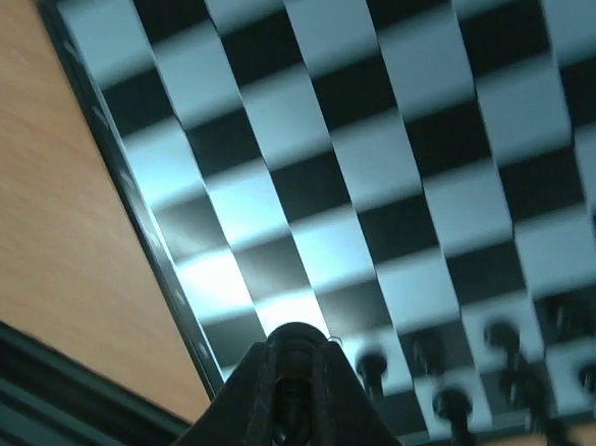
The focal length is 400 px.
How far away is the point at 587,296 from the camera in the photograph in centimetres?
18.1

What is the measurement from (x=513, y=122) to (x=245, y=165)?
0.12 m

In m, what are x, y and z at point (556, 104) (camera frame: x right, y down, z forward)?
(0.107, -0.049, 0.164)

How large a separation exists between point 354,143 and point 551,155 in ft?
0.27

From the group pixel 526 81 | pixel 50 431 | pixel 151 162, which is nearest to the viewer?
pixel 526 81

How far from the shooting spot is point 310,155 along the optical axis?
7.12 inches

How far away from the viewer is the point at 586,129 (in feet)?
0.54

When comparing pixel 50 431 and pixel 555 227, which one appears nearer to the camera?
pixel 555 227

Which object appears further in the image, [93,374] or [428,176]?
[93,374]

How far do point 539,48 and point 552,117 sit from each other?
0.093 feet

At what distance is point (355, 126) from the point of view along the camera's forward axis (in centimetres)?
17.6

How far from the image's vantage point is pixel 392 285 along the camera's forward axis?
190 mm

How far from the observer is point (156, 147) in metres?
0.19

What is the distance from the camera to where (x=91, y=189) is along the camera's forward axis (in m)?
0.21

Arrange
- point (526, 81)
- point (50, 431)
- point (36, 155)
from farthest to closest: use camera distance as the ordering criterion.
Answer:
point (50, 431)
point (36, 155)
point (526, 81)

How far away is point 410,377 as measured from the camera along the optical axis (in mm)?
201

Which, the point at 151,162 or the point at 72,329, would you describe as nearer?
the point at 151,162

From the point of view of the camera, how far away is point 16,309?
23.9 cm

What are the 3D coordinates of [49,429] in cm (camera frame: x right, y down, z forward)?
(-16.6, 13.8, 26.1)

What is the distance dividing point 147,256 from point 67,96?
0.305ft

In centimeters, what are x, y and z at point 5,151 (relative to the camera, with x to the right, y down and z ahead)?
(-16.1, -4.0, 21.5)

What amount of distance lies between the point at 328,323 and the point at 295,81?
11.5cm

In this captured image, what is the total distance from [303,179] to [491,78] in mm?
89
